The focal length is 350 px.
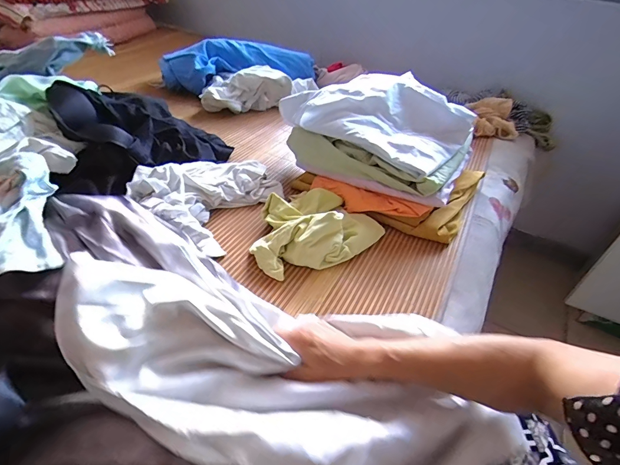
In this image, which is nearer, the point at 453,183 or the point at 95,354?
the point at 95,354

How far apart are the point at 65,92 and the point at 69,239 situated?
426mm

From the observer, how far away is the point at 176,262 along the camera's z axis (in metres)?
0.45

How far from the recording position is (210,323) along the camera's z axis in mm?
378

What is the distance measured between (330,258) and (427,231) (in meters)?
0.19

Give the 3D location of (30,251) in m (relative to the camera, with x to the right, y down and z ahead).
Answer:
(-0.336, 0.023, 0.422)

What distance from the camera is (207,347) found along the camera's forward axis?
0.38 metres

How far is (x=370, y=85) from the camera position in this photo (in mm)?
743

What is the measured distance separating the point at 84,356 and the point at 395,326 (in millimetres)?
338

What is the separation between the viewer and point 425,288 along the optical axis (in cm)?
54.8

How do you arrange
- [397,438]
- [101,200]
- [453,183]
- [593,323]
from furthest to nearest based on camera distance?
1. [593,323]
2. [453,183]
3. [101,200]
4. [397,438]

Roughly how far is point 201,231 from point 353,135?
1.060 ft

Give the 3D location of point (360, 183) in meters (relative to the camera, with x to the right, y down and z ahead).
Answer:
(0.095, -0.092, 0.664)

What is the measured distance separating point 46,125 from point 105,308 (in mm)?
491

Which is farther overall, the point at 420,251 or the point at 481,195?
the point at 481,195

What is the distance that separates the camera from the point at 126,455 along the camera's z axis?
0.33 metres

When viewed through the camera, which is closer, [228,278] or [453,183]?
[228,278]

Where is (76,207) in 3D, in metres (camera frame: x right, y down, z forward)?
(-0.324, -0.035, 0.487)

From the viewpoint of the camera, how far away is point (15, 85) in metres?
0.66

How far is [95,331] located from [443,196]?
1.774ft

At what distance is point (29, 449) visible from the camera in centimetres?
32.6

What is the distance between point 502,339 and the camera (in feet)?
1.19

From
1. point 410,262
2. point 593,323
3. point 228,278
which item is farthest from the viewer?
point 593,323
